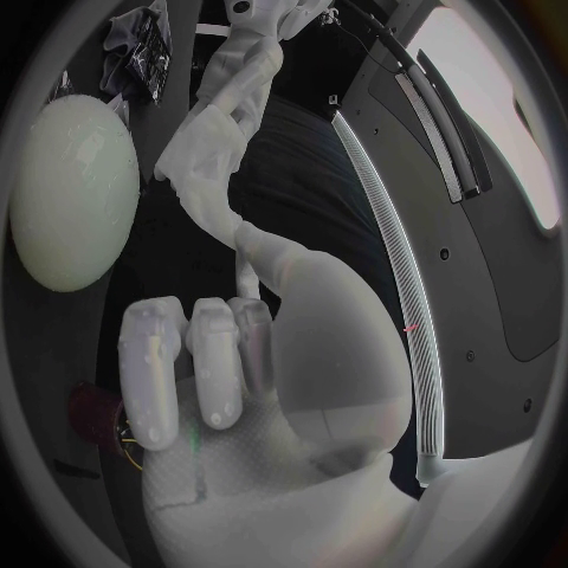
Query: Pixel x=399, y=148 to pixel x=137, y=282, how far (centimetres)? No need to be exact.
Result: 217 cm
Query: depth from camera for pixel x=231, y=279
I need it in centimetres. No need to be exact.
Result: 63 cm
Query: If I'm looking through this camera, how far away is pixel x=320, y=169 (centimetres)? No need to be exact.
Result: 127 cm
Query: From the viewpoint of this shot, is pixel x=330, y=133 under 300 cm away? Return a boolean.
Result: true
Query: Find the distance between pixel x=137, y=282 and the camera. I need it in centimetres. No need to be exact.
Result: 47 cm
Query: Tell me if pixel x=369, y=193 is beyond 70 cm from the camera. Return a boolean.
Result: true
